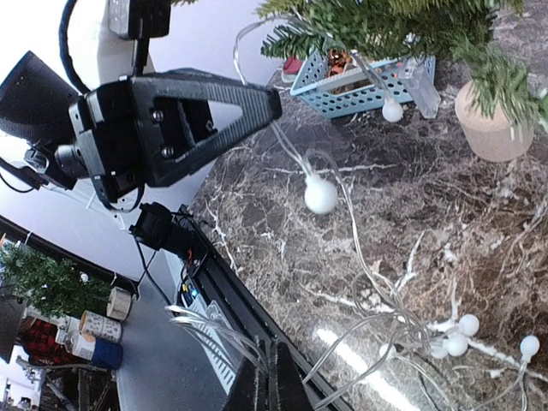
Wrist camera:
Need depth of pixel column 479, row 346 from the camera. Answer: 17.1 cm.
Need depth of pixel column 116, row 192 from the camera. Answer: 15.5 cm.
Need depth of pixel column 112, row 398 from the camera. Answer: 59.3 cm.
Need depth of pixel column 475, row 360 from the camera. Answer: 16.7 cm.
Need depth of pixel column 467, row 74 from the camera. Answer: 28.8 cm.
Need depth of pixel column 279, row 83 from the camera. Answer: 71.3 cm.
